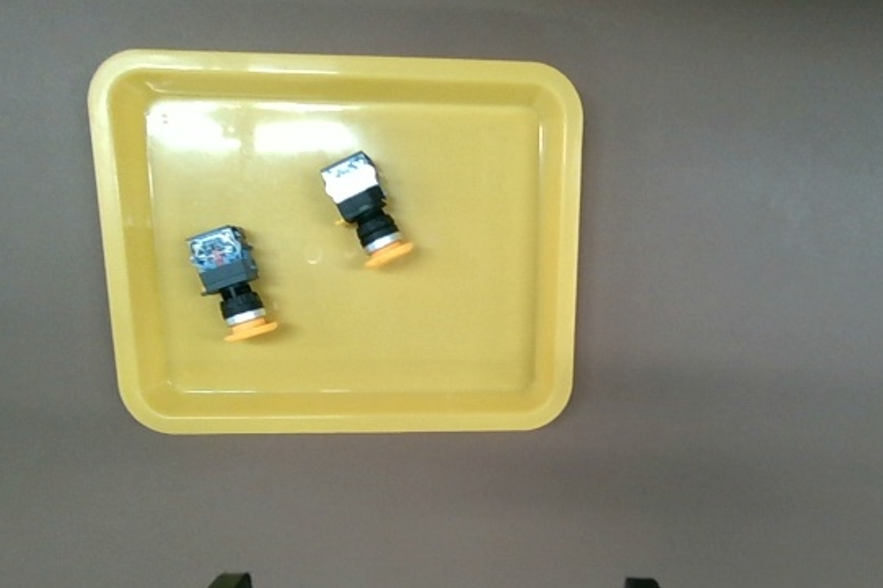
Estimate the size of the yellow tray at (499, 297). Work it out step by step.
Physical span ≈ 33.4 cm
Opposite edges: (103, 242), (577, 242)
Span in the image = 577 - 103 = 474 px
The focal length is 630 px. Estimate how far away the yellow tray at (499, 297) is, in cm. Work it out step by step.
Distance from the camera = focal length * physical span / span in the image = 630 * 33.4 / 474 = 44.4 cm
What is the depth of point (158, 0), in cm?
42.9
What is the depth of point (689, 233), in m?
0.489
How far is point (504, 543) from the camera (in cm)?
52.9
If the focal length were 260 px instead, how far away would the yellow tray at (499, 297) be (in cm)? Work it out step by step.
Distance from the camera = focal length * physical span / span in the image = 260 * 33.4 / 474 = 18.3 cm
